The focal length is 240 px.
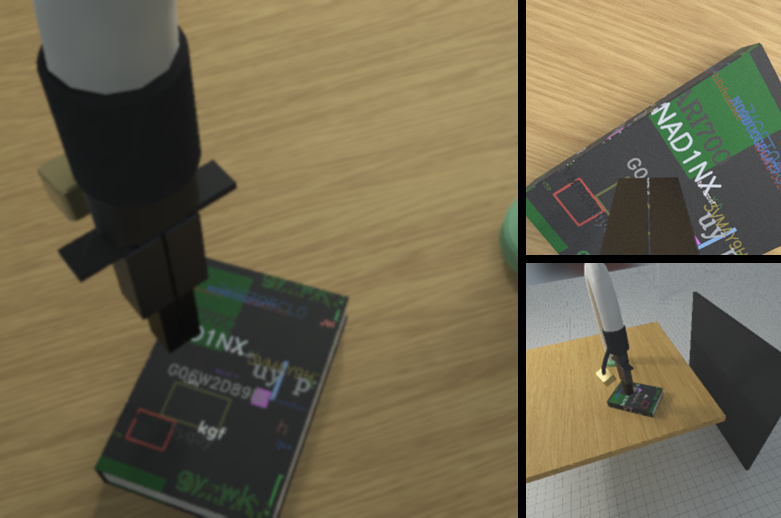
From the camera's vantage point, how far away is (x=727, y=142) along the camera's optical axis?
144 millimetres

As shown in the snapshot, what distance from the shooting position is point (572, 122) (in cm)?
17.3

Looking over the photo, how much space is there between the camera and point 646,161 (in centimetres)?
14.8

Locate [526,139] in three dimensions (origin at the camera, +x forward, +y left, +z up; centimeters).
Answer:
(17.7, 9.6, -0.9)

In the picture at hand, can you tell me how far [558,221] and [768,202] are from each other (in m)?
0.139

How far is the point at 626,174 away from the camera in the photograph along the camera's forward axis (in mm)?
150

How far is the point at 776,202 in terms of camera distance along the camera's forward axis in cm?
15.3

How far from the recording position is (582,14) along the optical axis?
0.156 m

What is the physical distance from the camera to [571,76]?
0.166m

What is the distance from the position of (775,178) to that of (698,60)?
0.091 metres

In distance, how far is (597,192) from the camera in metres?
0.153

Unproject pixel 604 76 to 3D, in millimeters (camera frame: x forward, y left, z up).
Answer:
(166, 34, 35)

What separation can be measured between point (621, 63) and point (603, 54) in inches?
0.53

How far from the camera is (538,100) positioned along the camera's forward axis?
17.0 centimetres

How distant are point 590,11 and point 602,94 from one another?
0.178 ft

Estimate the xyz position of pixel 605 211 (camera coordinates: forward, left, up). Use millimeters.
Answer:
(156, 32, -56)
